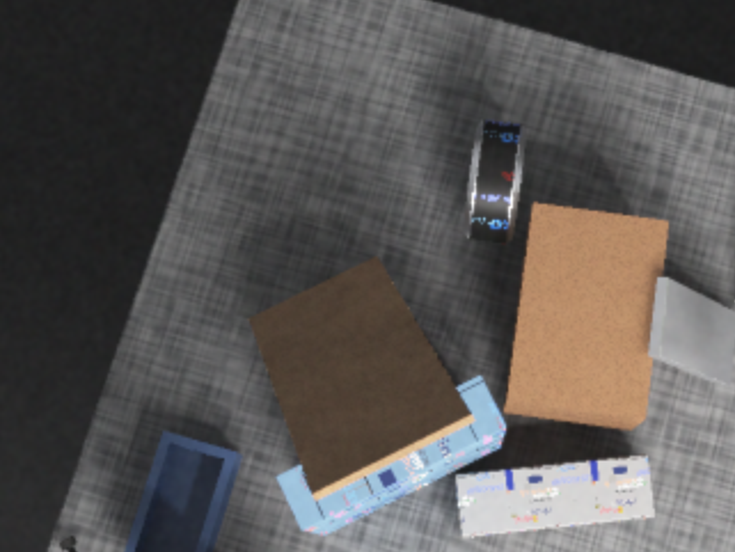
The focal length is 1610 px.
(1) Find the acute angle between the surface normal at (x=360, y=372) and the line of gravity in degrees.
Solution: 55 degrees.
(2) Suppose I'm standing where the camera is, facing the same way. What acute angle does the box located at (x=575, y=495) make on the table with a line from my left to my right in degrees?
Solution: 5 degrees.
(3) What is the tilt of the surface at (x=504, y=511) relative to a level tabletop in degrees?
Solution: 0 degrees.
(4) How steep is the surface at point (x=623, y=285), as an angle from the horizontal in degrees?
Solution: 0 degrees.
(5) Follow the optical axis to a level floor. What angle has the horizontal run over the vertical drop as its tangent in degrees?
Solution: 11 degrees.
